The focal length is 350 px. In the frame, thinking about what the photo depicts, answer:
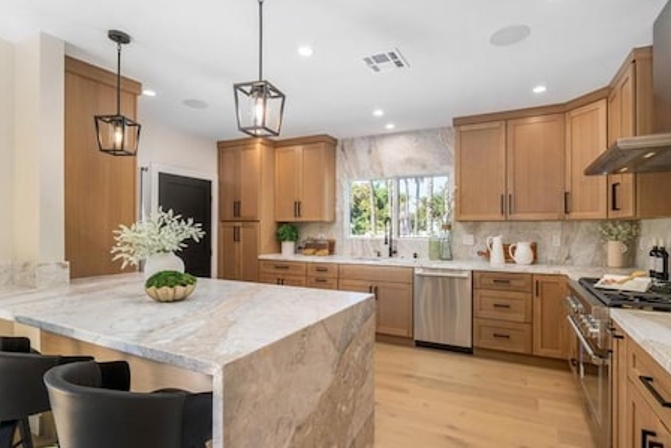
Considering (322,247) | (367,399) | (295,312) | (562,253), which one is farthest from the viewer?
(322,247)

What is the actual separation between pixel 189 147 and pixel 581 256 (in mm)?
4946

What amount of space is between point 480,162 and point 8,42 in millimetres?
4204

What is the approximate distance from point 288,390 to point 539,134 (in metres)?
3.65

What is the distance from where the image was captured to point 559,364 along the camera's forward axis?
10.8 ft

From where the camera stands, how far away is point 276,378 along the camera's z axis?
1.26 meters

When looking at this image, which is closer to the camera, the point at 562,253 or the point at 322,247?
the point at 562,253

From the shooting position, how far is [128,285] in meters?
2.50

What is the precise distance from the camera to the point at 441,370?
129 inches

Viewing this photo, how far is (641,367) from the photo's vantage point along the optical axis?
4.42 ft

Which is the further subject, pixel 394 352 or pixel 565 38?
pixel 394 352

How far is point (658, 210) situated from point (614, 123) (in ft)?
2.97

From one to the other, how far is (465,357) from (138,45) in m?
4.00

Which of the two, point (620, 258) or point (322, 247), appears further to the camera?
point (322, 247)

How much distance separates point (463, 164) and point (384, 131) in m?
1.19

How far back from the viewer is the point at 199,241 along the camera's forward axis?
4890mm

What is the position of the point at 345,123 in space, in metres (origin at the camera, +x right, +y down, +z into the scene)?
(0.14, -1.23, 4.34)

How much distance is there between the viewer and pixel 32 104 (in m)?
2.53

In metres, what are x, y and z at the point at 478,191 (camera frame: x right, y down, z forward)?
(1.66, -0.37, 3.94)

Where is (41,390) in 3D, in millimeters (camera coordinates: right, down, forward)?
(-1121, 639, 1395)

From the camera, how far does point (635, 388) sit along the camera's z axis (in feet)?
4.65

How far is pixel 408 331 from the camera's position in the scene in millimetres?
3966

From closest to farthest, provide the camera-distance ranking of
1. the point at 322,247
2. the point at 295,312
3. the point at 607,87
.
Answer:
the point at 295,312, the point at 607,87, the point at 322,247
